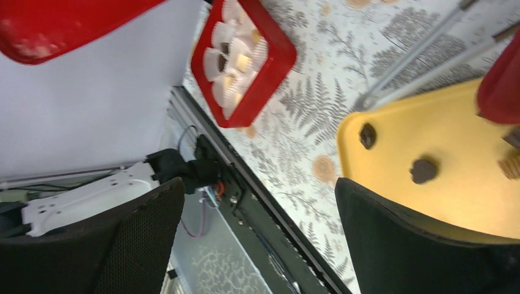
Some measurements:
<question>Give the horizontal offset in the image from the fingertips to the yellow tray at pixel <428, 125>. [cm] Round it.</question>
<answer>For the yellow tray at pixel <428, 125>: 18 centimetres to the right.</answer>
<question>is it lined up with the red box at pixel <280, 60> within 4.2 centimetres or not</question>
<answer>no</answer>
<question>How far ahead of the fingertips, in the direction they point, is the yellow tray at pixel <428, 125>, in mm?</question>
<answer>That'd be 120 millimetres.</answer>
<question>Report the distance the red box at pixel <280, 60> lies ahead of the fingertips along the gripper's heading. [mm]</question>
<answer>About 272 millimetres along the axis.</answer>
